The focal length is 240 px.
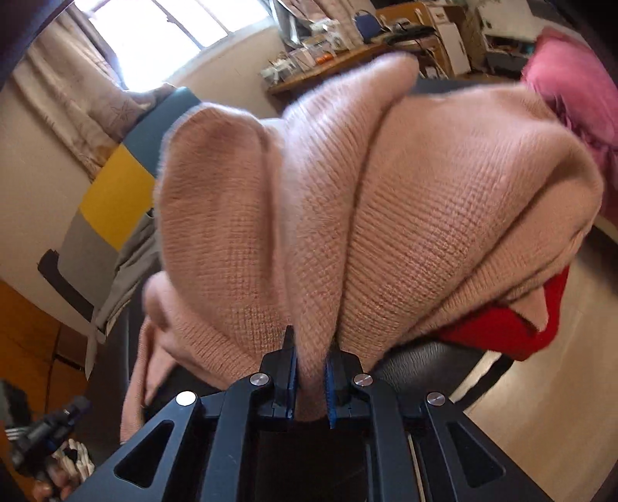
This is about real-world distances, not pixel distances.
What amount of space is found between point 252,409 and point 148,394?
0.31 meters

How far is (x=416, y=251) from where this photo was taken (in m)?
0.10

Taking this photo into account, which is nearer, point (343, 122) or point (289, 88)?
point (343, 122)

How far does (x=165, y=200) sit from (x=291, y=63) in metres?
1.33

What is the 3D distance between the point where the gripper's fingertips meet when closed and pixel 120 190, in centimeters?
114.3

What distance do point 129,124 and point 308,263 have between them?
120.3 cm

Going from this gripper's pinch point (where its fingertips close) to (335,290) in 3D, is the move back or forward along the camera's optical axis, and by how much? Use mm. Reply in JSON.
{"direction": "back", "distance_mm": 31}

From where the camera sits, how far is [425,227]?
95mm

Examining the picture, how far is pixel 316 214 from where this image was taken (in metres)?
0.10

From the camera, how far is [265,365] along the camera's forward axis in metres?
0.09

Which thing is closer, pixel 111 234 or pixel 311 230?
pixel 311 230

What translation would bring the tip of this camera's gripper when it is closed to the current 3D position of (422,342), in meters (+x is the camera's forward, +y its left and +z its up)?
(0.020, -0.082, -0.018)

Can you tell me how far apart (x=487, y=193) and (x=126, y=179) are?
3.929 feet

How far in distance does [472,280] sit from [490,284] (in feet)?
0.04

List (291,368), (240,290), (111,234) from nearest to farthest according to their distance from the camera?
1. (291,368)
2. (240,290)
3. (111,234)

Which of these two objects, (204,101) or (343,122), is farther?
(204,101)

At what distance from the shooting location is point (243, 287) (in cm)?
11.4

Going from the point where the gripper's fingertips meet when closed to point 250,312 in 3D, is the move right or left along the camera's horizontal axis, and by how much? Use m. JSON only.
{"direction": "left", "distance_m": 0.029}

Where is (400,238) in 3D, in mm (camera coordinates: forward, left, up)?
(99, -42, 12)

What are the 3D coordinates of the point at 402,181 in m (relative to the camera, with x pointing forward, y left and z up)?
(0.100, -0.045, 0.040)

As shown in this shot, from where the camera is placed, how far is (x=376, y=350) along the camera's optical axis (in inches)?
4.35

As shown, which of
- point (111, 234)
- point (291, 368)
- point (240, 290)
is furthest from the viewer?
point (111, 234)

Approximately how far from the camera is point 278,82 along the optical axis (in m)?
1.03

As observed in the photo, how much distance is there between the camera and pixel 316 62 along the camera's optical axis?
898mm

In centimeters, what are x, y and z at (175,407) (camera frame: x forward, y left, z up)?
(5.6, 4.1, -4.5)

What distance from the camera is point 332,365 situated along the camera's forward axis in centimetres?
8.6
